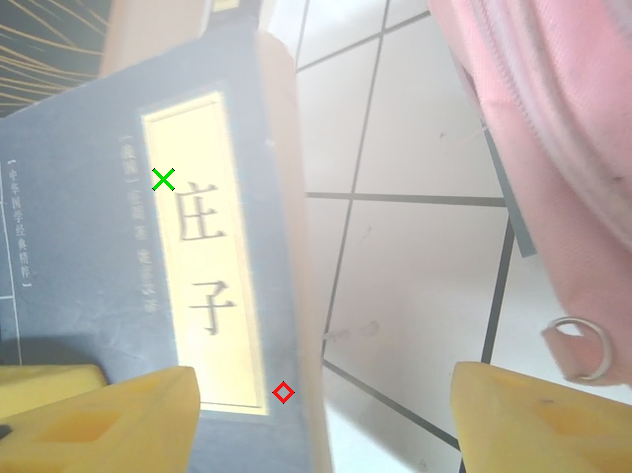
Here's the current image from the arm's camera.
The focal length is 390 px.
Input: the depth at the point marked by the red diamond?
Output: 4.0 inches
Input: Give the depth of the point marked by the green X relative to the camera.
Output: 4.4 inches
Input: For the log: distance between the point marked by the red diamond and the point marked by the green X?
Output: 2.7 inches
